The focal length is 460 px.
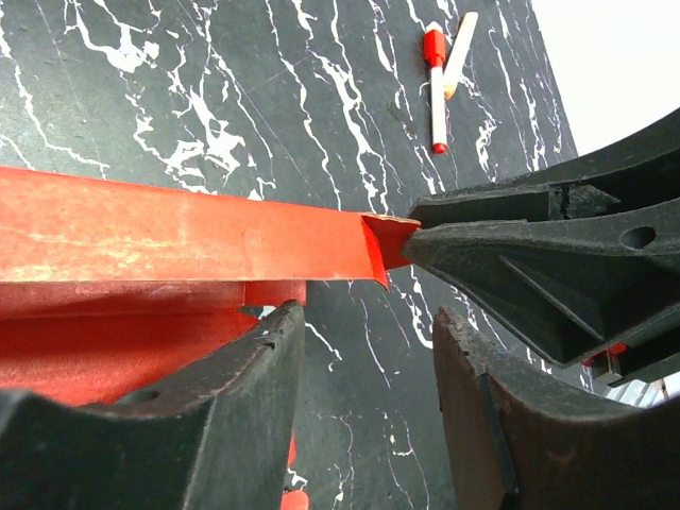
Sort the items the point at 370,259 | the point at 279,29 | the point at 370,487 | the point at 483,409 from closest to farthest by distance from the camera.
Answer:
the point at 483,409 → the point at 370,259 → the point at 370,487 → the point at 279,29

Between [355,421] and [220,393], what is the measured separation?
0.175 m

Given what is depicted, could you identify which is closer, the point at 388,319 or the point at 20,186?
the point at 20,186

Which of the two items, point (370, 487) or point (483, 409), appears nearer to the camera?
point (483, 409)

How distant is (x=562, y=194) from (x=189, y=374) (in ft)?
0.459

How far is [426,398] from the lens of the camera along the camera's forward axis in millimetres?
277

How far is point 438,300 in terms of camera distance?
1.003ft

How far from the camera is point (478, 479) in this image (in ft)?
0.275

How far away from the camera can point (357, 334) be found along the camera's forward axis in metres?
0.251

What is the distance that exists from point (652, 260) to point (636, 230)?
0.014 meters

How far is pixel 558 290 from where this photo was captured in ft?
0.525

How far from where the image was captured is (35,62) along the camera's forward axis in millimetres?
177

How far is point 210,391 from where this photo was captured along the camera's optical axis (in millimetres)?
80

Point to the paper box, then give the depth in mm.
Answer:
(143, 228), 104 mm

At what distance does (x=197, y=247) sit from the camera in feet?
0.360

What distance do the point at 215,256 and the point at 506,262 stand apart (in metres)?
0.101

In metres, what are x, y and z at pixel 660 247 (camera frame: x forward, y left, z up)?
(0.125, -0.092, 0.002)

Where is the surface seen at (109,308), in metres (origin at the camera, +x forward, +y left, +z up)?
(0.171, 0.083, -0.019)

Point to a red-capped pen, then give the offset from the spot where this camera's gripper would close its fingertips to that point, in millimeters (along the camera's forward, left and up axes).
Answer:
[437, 90], offset (200, -66, 145)
